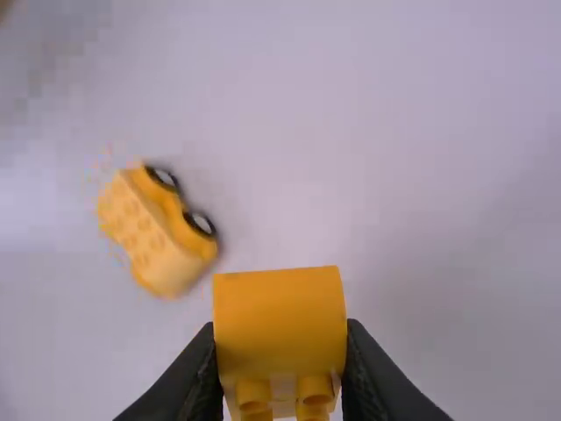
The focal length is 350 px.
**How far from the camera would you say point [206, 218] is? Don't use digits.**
two hundred fifty-three millimetres

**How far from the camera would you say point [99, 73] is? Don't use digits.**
three hundred eighteen millimetres

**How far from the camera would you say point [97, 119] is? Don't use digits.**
three hundred eleven millimetres

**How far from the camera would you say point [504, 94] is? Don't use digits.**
one hundred ninety-three millimetres

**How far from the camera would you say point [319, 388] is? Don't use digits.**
eighty-one millimetres

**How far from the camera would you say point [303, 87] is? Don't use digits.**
two hundred thirty-nine millimetres

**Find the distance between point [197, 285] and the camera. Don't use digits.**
two hundred fifty-one millimetres

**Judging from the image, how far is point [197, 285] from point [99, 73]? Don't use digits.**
two hundred twenty-three millimetres

